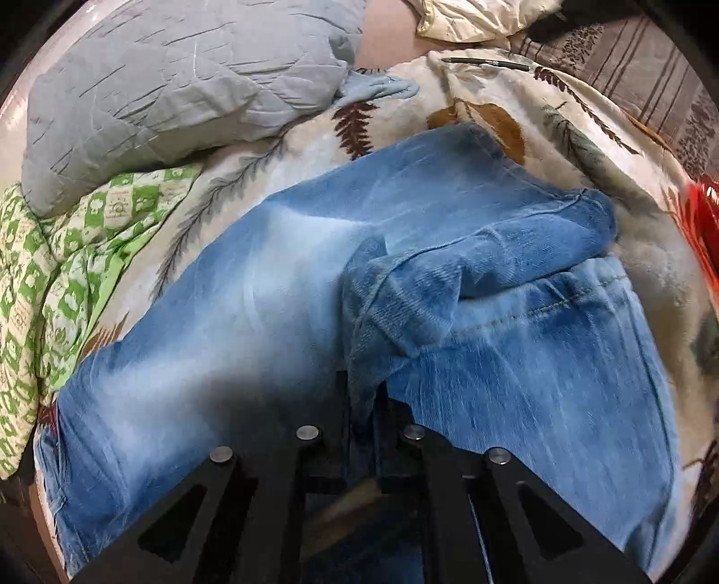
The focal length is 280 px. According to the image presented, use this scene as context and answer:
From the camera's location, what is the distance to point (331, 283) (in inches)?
5.22

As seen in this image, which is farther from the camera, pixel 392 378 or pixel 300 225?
pixel 300 225

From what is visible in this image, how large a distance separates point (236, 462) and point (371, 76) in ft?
1.429

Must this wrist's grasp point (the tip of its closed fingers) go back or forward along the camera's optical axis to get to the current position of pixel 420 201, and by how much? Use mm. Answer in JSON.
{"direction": "forward", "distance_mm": 28}

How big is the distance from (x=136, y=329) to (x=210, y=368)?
0.302 ft

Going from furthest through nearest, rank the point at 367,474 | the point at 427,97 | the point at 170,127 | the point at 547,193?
the point at 427,97
the point at 170,127
the point at 547,193
the point at 367,474

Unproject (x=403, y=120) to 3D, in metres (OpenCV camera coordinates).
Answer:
(0.043, -0.180, 0.217)

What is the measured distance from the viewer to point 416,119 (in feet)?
0.704

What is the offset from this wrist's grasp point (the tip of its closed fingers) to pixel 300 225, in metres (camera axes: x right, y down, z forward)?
(-0.034, -0.084, 0.026)

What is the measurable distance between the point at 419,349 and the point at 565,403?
0.067 metres

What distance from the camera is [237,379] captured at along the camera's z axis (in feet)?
0.417

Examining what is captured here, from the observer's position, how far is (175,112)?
17.2 cm

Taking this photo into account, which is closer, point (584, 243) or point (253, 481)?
point (253, 481)

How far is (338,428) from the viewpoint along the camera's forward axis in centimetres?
8.2

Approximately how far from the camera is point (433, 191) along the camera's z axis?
161 mm

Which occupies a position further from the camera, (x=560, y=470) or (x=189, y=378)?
(x=189, y=378)

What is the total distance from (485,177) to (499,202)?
0.027 m

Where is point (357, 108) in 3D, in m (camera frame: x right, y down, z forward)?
(0.000, -0.214, 0.238)

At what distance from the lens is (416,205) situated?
0.158 meters

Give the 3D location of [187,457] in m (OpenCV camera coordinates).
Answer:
(-0.089, 0.078, 0.109)

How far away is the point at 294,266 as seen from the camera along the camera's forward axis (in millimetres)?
147

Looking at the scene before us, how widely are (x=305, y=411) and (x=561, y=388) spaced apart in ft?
0.357

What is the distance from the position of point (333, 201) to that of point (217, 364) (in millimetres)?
120

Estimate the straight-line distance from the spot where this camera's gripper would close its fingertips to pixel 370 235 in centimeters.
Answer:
7.6

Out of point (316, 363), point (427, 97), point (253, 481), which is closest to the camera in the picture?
point (253, 481)

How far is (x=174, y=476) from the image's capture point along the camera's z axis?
4.06 inches

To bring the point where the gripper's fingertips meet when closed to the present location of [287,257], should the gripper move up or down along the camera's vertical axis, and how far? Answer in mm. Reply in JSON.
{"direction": "up", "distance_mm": 63}
